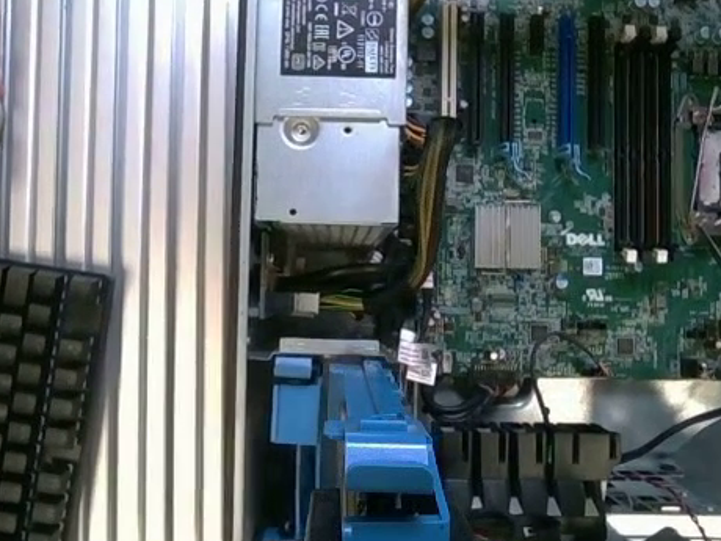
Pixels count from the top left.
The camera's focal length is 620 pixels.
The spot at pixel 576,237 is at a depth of 42 centimeters.
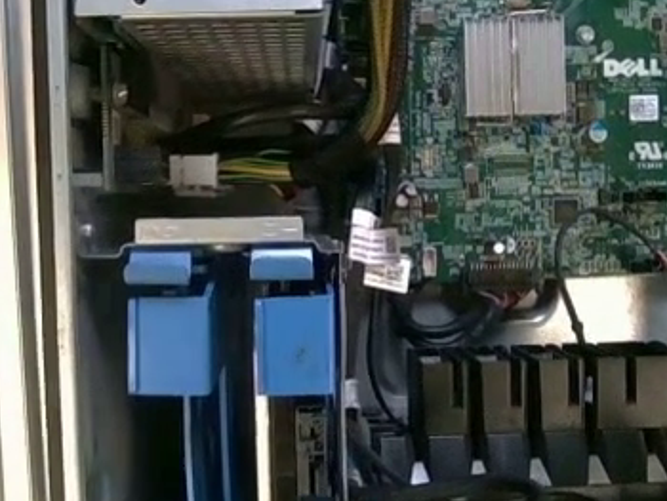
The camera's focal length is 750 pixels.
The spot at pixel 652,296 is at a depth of 35 centimeters.
